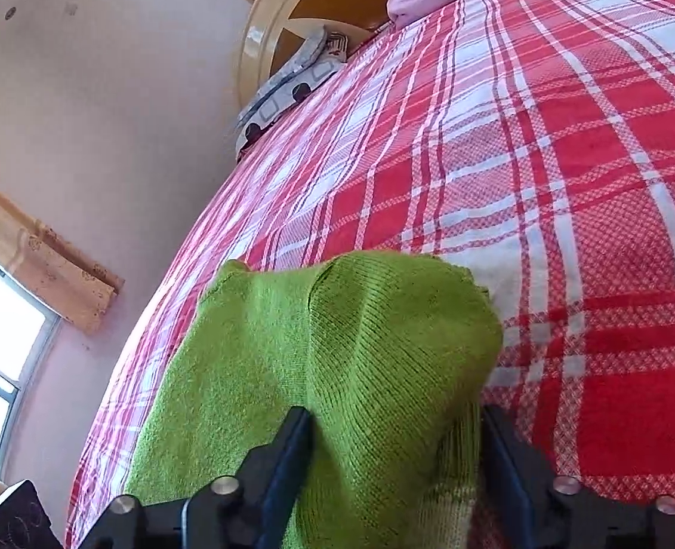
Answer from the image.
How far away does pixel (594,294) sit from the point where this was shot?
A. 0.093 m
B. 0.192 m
A.

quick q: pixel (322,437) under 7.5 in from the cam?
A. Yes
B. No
A.

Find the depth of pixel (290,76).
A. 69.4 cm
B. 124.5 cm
B.

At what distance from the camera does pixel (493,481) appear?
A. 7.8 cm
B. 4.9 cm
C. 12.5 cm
A.

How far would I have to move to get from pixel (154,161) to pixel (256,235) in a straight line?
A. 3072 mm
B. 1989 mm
B.

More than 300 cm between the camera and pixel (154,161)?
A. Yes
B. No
B.

